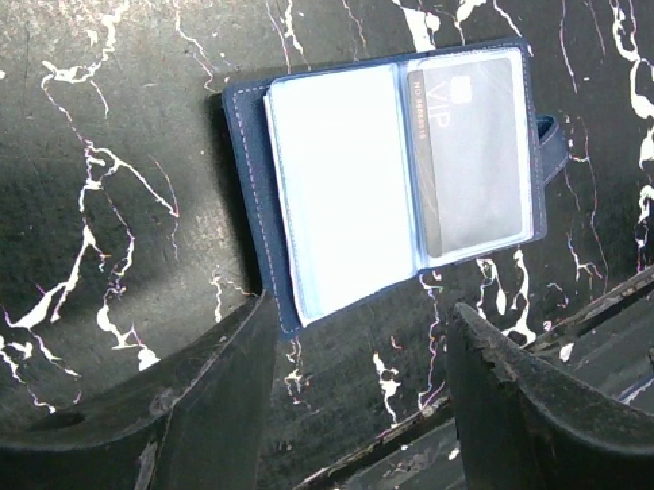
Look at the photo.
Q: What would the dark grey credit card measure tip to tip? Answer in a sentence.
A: Physically, the dark grey credit card is about 8.5 cm in length.
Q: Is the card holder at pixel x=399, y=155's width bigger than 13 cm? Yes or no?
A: no
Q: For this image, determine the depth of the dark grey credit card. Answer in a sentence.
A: Measured from the camera, the dark grey credit card is 27.5 cm away.
